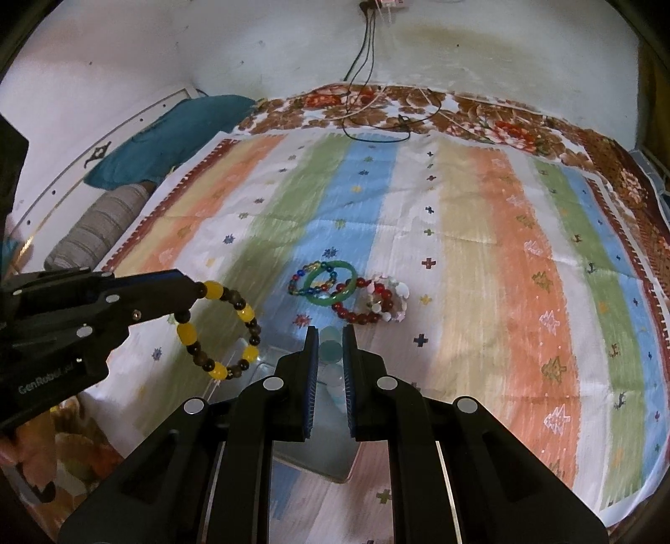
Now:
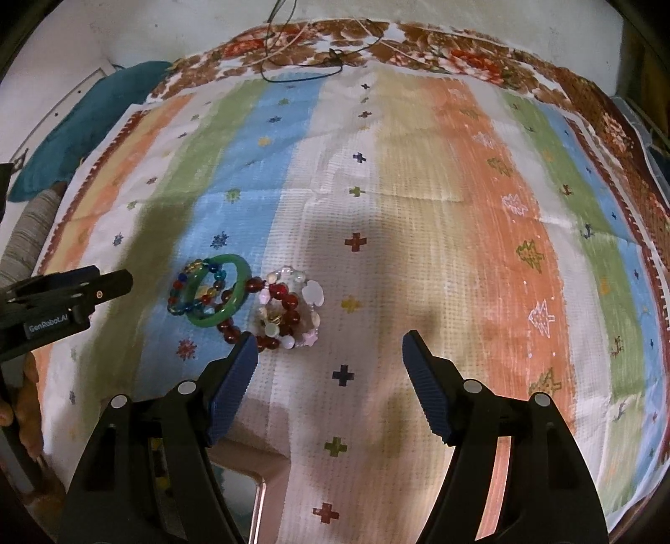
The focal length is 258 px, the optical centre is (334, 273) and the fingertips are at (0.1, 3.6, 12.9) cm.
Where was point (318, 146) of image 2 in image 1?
[400, 199]
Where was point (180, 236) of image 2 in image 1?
[294, 245]
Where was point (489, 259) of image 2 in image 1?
[512, 281]
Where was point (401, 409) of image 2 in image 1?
[456, 366]
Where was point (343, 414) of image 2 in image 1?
[419, 365]
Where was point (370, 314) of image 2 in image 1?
[438, 306]
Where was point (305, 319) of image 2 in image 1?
[396, 305]
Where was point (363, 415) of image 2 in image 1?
[432, 368]
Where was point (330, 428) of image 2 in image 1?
[410, 373]
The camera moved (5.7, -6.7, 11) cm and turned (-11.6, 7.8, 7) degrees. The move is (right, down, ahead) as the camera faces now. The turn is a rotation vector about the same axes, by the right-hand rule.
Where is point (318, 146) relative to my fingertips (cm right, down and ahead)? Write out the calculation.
In image 1: (400, 199)
Lens distortion: too large to triangulate
Estimated depth ~ 29.6 cm
Right of the camera ~ -2.0 cm
Down from the camera ~ -16.0 cm
Offset = (right, down, depth) - fingertips = (-2.0, -16.0, 29.6) - (0.1, 3.6, 12.9) = (-2.1, -19.6, 16.7) cm
Between the fingers? no
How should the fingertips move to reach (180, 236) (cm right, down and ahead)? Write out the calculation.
In image 1: (294, 245)
Lens distortion: too large to triangulate
Estimated depth ~ 25.9 cm
Right of the camera ~ -17.9 cm
Down from the camera ~ -4.4 cm
Offset = (right, down, depth) - fingertips = (-17.9, -4.4, 25.9) - (0.1, 3.6, 12.9) = (-18.0, -8.0, 13.0) cm
Between the fingers? no
